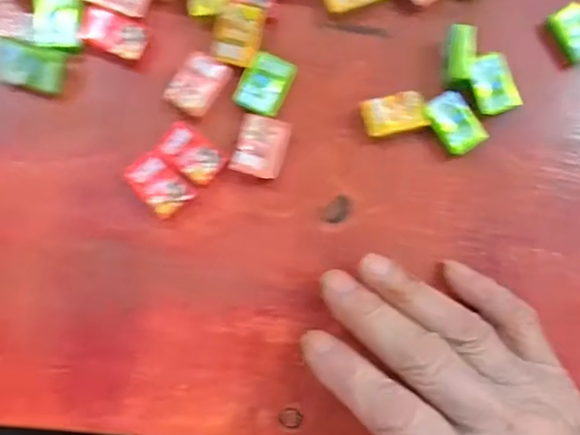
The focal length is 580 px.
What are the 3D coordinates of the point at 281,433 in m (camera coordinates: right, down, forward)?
(-0.003, 0.088, 0.236)

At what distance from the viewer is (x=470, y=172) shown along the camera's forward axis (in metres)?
0.25

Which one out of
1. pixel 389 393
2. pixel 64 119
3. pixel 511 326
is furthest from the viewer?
pixel 64 119

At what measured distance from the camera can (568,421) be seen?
7.94 inches

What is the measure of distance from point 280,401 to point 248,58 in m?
0.14

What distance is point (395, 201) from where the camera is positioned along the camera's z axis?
0.819 ft

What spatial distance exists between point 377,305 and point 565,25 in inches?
6.05

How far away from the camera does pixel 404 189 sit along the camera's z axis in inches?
9.87

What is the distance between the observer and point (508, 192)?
0.25m

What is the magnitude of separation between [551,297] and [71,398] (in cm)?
20.3

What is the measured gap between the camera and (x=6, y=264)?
24.3 centimetres

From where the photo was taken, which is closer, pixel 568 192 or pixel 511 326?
pixel 511 326

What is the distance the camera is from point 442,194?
25.2 cm

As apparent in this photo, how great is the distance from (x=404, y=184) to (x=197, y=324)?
10.7 centimetres

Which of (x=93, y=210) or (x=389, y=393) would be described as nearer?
(x=389, y=393)

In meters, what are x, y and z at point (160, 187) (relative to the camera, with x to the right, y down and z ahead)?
(-0.053, -0.012, 0.239)

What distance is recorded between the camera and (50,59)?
0.24 m

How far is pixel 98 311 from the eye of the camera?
0.24m

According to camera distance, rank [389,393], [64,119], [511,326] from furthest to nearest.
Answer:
[64,119] → [511,326] → [389,393]

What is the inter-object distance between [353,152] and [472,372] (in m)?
0.10

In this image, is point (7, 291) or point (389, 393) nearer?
point (389, 393)

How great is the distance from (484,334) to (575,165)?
0.328ft

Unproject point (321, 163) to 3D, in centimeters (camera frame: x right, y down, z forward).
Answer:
(1.4, -2.3, 25.0)
